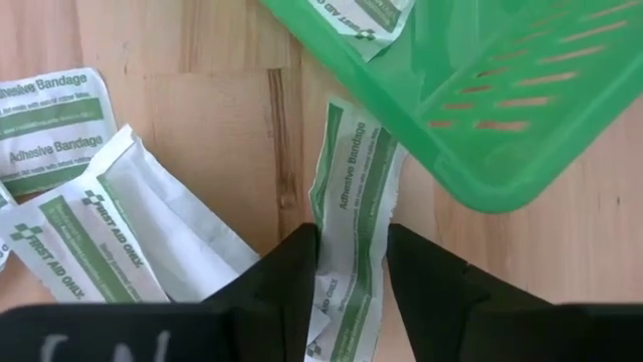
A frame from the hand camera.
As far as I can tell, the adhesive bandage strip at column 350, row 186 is 0.11m from the camera.
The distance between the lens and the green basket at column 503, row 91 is 0.08m.
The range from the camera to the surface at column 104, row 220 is 0.10m.
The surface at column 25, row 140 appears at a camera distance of 0.10m.
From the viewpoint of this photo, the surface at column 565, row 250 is 0.12m away.
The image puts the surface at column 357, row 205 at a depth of 0.11m.
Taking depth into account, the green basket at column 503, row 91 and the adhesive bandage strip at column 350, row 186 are 0.05m apart.
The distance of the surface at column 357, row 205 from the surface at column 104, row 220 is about 0.08m.
